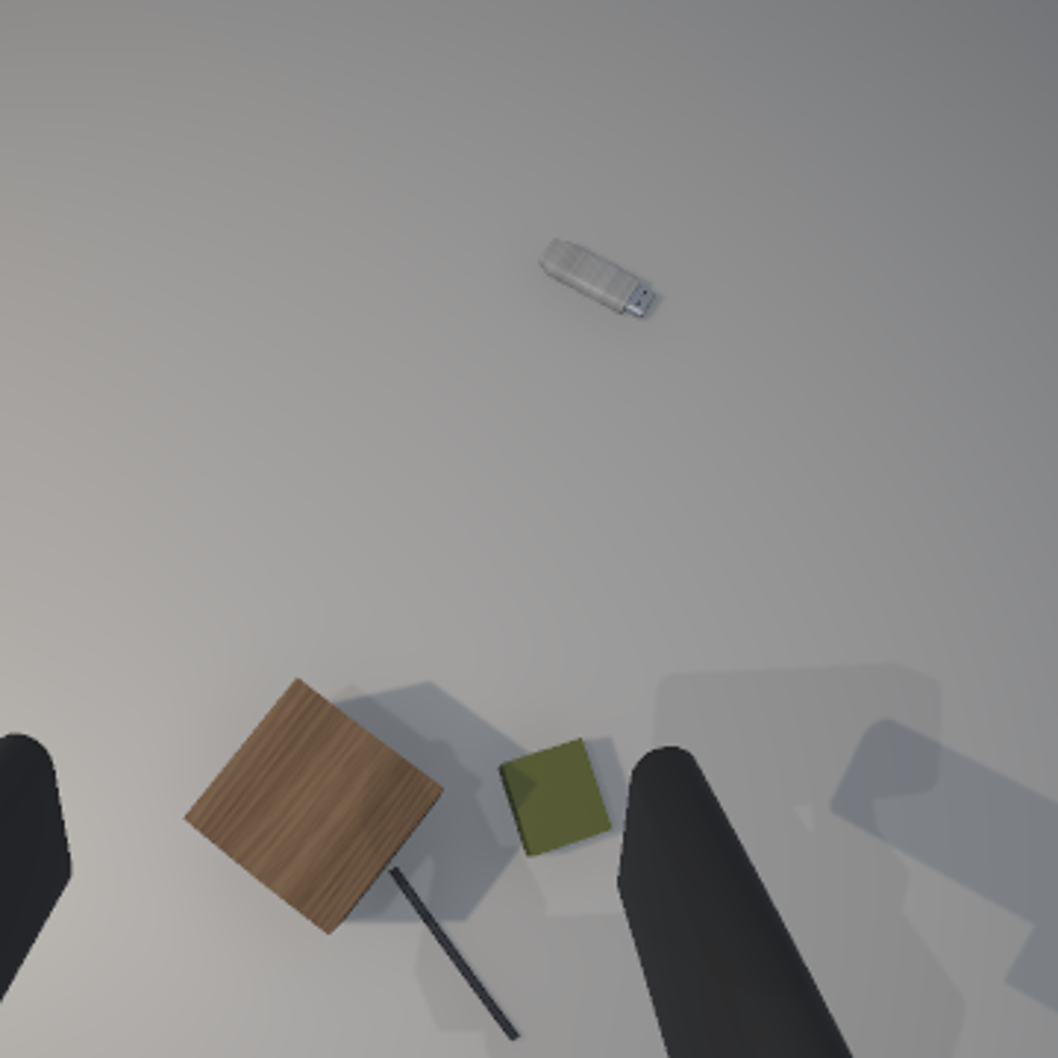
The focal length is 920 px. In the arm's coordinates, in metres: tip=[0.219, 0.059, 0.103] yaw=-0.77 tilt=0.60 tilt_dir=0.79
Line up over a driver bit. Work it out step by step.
Driver bit: pixel (454, 953)
Where the gripper would land if lowered vertically: (377, 846)
Error right in the image ≈ 0.025 m
Error up in the image ≈ -0.036 m
Image right, in the arm's axes = (cos(yaw), sin(yaw)) = (cos(-0.77), sin(-0.77)) = (0.718, -0.696)
Image up, in the arm's axes = (-sin(yaw), cos(yaw)) = (0.696, 0.718)
Move = error right × image right + error up × image up = 0.025 × (0.718, -0.696) + (-0.036) × (0.696, 0.718) = (-0.007, -0.043) m
Goal = tip + move = (0.219, 0.059) + (-0.007, -0.043) = (0.212, 0.016) m
Length of the move = √((-0.007)² + (-0.043)²) = 0.044 m
Lined up to begin with (within 0.02 m)? 0.044 ≥ 0.02, so no
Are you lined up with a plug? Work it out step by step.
Plug: pixel (595, 277)
Where the gripper would land if lowered vertically: (377, 846)
Error right in the image ≈ 0.083 m
Error up in the image ≈ 0.223 m
Image right, in the arm's axes = (cos(yaw), sin(yaw)) = (cos(-0.77), sin(-0.77)) = (0.718, -0.696)
Image up, in the arm's axes = (-sin(yaw), cos(yaw)) = (0.696, 0.718)
Move = error right × image right + error up × image up = 0.083 × (0.718, -0.696) + 0.223 × (0.696, 0.718) = (0.215, 0.102) m
Goal = tip + move = (0.219, 0.059) + (0.215, 0.102) = (0.434, 0.161) m
Length of the move = √(0.215² + 0.102²) = 0.238 m
Lined up (within 0.02 m)? 0.238 ≥ 0.02, so no
